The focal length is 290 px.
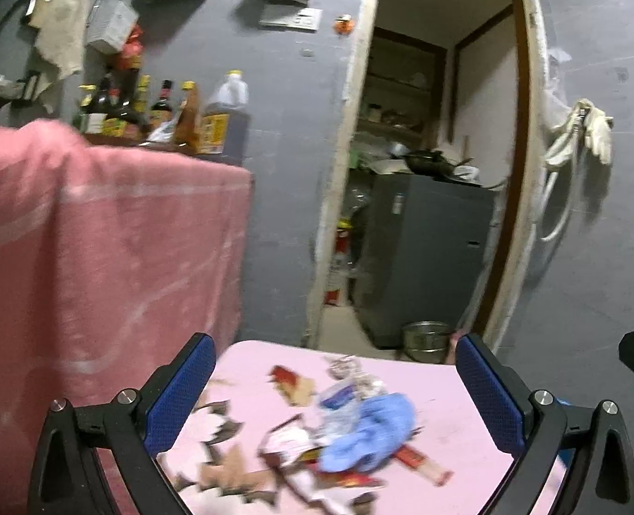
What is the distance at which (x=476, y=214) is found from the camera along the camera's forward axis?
120.1 cm

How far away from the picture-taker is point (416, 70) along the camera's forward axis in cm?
181.4

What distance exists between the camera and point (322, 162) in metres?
0.752

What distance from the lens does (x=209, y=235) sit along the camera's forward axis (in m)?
0.409

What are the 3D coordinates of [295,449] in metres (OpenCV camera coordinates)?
(-0.021, 0.168, 0.208)

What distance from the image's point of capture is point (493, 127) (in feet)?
4.102

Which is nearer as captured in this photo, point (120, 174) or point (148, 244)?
point (120, 174)

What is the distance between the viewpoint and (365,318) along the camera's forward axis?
152.3 cm

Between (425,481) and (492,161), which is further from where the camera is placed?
(492,161)

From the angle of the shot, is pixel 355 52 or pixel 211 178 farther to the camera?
pixel 355 52

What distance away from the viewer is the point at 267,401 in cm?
30.3

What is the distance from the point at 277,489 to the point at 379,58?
2449 millimetres

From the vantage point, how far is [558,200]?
73.7 cm

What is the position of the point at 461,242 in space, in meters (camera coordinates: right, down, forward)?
(0.688, -0.071, 1.228)

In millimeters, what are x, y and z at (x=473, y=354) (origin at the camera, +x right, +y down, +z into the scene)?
(57, 36, 89)

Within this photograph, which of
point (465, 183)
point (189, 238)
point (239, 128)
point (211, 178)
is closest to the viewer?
point (189, 238)

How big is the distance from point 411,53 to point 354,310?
204.4 centimetres

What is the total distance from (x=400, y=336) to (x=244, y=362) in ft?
3.601

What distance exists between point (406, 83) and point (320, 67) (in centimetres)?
154.0

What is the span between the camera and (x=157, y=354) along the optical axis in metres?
0.256

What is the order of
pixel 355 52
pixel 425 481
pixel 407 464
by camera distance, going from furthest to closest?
pixel 355 52 → pixel 407 464 → pixel 425 481

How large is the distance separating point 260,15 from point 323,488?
1.029 meters

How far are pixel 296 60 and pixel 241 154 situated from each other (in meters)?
0.342
